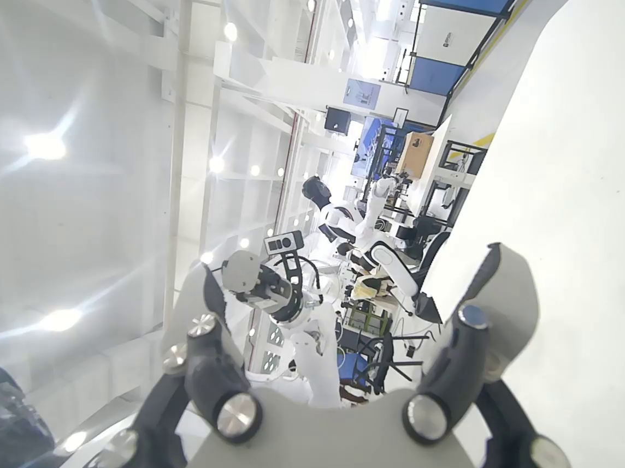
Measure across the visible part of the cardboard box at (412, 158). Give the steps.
Real span ≈ 28.1 cm
Edge pixels: (408, 174), (421, 133)
Span in pixels = √((421 - 408)² + (174 - 133)²) = 43 px
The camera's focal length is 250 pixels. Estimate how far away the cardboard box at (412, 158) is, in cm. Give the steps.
Depth = focal length × real span / span in pixels = 250 × 28.1 / 43 = 163.4 cm
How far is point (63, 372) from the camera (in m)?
3.37
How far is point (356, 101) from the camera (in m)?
4.70
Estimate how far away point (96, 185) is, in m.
3.15
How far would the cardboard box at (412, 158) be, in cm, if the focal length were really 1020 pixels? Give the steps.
Depth = focal length × real span / span in pixels = 1020 × 28.1 / 43 = 666.6 cm
